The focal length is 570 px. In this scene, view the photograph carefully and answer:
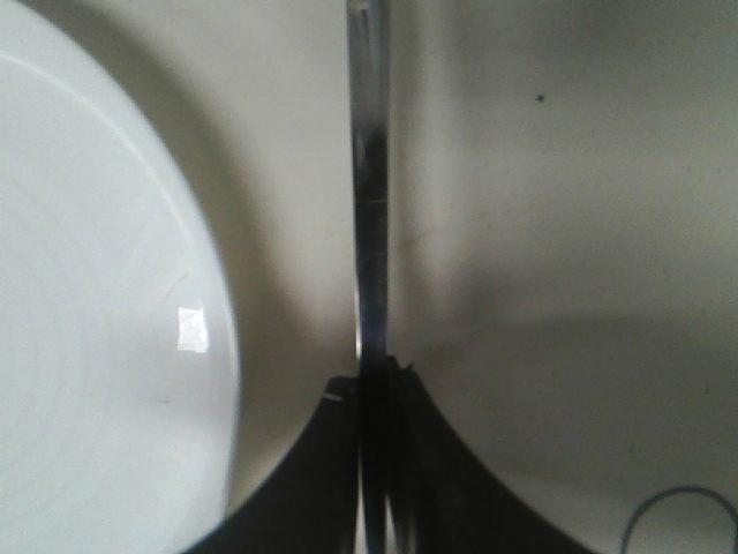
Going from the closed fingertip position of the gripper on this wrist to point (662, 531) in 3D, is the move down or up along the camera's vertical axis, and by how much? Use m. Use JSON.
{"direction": "down", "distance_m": 0.028}

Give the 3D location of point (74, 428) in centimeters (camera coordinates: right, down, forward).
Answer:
(-7.4, 4.2, 14.5)

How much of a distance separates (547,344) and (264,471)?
7.5 centimetres

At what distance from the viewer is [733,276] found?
0.12 metres

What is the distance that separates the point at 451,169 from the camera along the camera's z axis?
5.05 inches

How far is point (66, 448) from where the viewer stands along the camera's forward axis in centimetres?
14.6

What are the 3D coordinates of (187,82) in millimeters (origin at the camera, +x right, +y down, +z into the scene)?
(-42, -42, 134)

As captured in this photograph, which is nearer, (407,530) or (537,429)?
(407,530)

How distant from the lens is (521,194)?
12.7 cm

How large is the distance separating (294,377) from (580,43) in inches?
3.90

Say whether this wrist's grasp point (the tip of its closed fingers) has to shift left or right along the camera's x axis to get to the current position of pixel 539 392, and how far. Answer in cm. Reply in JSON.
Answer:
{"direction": "right", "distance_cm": 3.7}

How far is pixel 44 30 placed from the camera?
0.13 m

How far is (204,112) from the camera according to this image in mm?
134

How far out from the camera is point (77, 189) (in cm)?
13.7

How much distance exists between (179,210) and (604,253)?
0.09m

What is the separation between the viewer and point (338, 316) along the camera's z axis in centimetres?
13.5

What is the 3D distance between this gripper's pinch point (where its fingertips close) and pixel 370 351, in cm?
1.6

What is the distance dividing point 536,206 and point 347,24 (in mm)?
58

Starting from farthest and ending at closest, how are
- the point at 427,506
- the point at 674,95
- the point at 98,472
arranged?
the point at 98,472 > the point at 674,95 > the point at 427,506

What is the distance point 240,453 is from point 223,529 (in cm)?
8.0

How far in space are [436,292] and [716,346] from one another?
0.06 metres

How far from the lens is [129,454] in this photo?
143 mm

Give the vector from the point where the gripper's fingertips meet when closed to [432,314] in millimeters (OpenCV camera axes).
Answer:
(13, -20, 16)

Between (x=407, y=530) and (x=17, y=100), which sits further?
(x=17, y=100)

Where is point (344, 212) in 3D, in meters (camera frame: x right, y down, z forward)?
(-0.005, -0.012, 0.133)

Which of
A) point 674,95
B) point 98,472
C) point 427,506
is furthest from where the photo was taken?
point 98,472

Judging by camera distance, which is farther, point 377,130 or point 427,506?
point 377,130
